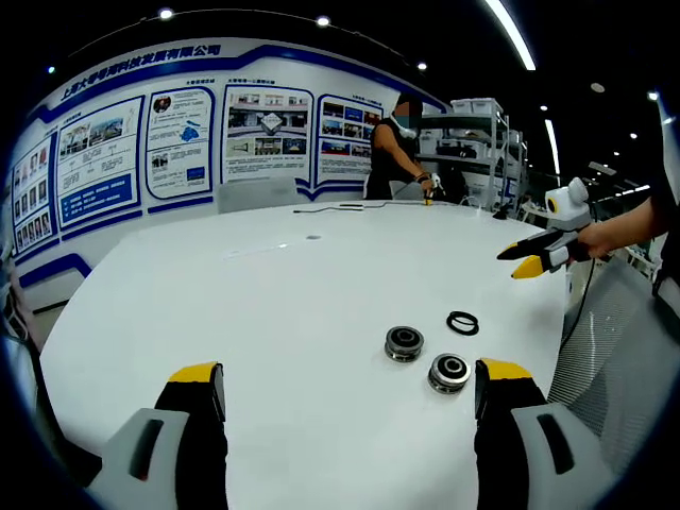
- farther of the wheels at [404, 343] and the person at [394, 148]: person
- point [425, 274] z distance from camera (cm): 42
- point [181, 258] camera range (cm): 44
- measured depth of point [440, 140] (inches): 91
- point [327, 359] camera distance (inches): 9
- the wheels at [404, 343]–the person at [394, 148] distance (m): 1.52
